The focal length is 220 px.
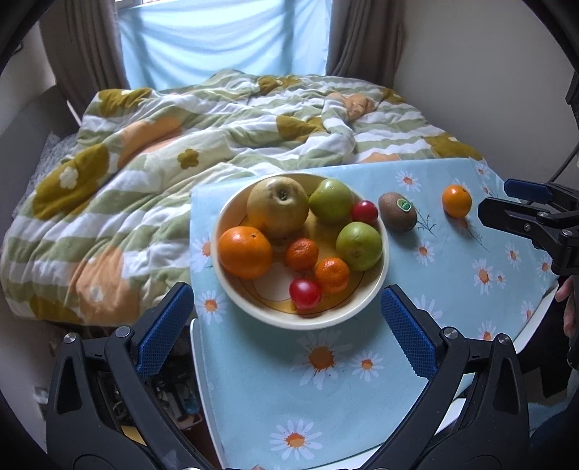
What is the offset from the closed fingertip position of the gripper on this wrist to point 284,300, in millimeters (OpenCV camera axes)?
(-3, 49, 95)

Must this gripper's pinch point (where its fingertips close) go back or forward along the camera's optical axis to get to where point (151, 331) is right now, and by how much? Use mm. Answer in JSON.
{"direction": "back", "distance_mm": 64}

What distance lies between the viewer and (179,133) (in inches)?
26.59

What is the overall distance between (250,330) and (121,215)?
1.731ft

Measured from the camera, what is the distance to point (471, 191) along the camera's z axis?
0.352 m

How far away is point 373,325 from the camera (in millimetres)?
216

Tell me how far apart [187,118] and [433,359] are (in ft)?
2.854

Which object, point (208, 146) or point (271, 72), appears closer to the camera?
point (208, 146)

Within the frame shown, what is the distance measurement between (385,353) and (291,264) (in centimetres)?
14.8

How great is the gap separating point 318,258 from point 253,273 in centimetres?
8.2

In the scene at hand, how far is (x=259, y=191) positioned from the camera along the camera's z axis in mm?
236

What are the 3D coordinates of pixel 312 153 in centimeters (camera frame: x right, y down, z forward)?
(6.4, -17.9, 57.0)

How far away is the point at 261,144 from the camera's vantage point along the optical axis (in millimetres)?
672

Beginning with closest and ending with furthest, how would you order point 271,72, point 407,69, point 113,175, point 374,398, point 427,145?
point 374,398 < point 113,175 < point 427,145 < point 407,69 < point 271,72

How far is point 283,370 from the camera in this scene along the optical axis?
0.187 metres

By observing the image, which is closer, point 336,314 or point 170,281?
point 336,314

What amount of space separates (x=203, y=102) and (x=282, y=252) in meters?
0.740

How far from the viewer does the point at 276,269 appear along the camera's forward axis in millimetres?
246

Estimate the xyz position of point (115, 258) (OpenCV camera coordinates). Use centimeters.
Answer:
(-43.5, 9.5, 43.2)

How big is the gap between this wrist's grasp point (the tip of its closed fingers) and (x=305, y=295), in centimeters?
8.5

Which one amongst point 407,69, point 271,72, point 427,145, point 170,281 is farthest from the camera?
point 271,72

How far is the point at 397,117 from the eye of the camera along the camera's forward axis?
32.72 inches

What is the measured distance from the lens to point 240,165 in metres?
0.603

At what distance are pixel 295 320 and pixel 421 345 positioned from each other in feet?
0.486

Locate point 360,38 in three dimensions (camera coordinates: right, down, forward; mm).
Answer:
(439, -1111, 963)

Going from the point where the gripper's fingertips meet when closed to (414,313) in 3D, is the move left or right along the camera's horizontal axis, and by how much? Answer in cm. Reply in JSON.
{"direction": "right", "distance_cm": 5.3}

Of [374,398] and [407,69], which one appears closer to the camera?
[374,398]
